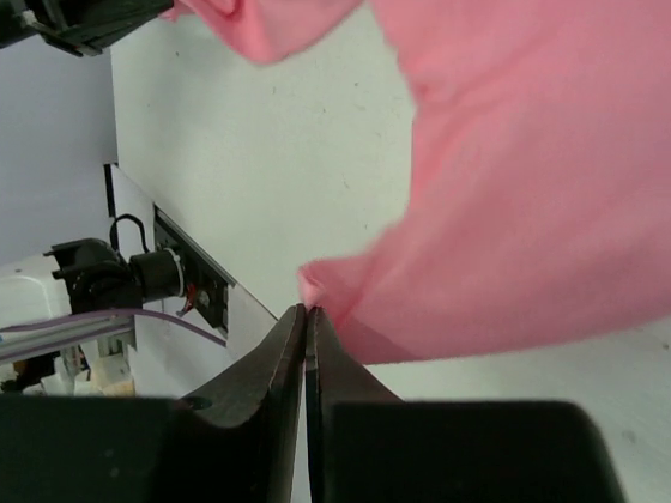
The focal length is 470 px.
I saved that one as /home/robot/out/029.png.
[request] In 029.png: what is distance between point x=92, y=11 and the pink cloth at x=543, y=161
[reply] 336mm or so.
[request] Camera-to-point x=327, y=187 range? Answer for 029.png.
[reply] Maybe 351mm.
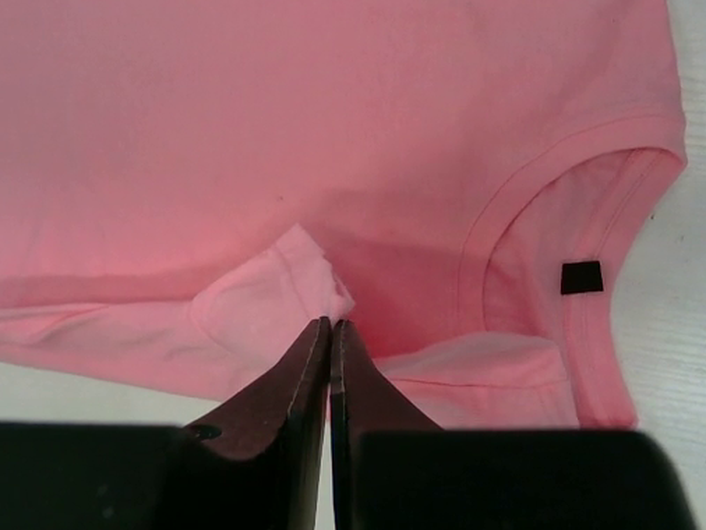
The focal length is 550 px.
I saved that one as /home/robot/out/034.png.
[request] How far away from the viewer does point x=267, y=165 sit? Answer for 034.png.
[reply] Depth: 356mm.
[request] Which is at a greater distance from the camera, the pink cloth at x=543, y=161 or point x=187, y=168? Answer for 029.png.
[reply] Point x=187, y=168 sits farther back.
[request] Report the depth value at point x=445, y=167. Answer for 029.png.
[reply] Point x=445, y=167 sits about 248mm away.
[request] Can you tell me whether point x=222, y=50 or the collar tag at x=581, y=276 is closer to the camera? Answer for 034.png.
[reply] It's the collar tag at x=581, y=276.
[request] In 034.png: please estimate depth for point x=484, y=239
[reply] Roughly 301mm from the viewpoint.
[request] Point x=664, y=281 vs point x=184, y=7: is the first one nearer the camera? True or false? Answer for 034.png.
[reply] true
